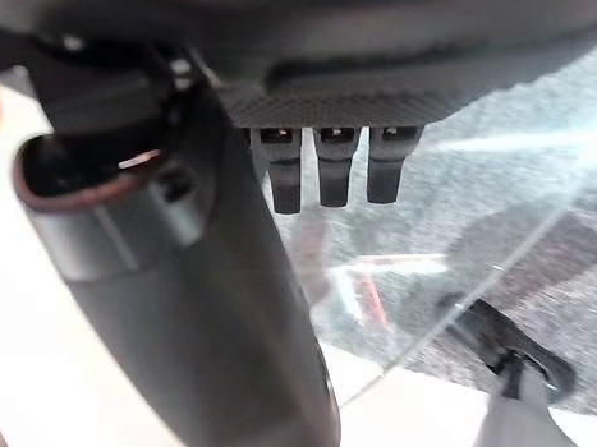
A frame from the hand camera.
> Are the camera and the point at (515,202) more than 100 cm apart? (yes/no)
no
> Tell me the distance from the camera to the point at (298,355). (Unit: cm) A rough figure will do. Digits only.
8
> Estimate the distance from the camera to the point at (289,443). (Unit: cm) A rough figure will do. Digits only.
9
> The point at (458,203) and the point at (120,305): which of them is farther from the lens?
point at (458,203)
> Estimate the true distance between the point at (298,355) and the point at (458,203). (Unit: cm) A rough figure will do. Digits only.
59
